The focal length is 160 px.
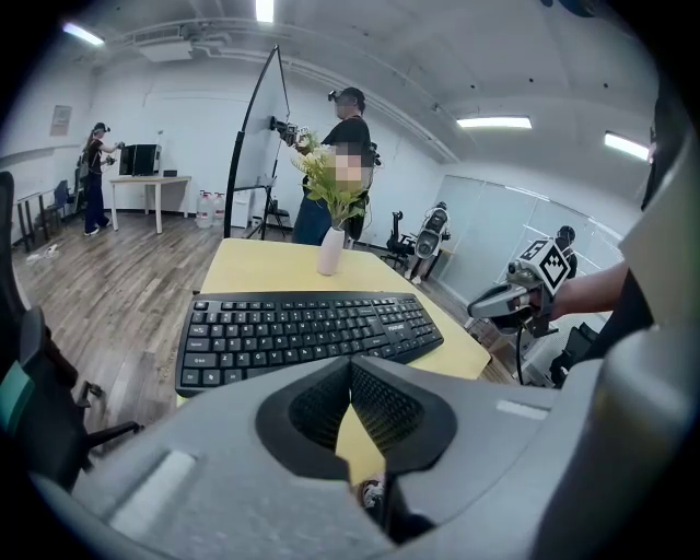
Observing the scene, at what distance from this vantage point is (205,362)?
13.9cm

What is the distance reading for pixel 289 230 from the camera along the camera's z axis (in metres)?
2.98

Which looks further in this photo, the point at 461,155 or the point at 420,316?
the point at 461,155

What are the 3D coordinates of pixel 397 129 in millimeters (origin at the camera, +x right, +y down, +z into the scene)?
(1013, -3164, 2742)

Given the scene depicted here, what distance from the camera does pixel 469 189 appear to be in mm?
2886

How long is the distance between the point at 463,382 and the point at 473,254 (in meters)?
3.68

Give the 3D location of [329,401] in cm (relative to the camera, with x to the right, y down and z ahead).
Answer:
(-1.1, 7.1, 8.1)

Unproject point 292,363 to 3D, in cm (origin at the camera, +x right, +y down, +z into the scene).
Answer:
(-7.2, 10.8, 18.8)

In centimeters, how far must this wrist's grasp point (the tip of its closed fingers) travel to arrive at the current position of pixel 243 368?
14.7

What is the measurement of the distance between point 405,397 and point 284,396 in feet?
0.17

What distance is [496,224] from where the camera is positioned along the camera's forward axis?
2.42 metres

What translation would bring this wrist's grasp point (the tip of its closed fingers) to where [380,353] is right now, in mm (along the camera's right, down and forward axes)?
(40, 68, 139)

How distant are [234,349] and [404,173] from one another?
13.546 feet

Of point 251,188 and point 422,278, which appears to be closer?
point 251,188

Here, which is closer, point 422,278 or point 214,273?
point 214,273

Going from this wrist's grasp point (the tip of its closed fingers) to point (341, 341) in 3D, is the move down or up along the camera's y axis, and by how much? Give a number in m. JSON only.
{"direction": "down", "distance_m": 0.045}

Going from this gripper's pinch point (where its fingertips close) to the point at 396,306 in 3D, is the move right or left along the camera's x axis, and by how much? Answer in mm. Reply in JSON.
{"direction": "right", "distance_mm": 93}

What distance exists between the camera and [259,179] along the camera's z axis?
127.7cm

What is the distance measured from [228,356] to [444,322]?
505 millimetres

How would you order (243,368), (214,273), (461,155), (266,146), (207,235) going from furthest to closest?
1. (461,155)
2. (207,235)
3. (266,146)
4. (214,273)
5. (243,368)

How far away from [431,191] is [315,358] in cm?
456.8

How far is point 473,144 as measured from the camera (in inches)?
96.58

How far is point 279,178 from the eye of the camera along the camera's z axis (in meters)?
2.50

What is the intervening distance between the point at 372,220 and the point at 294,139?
269.6cm

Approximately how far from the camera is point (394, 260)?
343.6 centimetres

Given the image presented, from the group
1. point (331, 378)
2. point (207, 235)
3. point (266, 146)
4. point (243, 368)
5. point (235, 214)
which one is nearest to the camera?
point (331, 378)

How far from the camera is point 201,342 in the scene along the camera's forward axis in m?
0.15
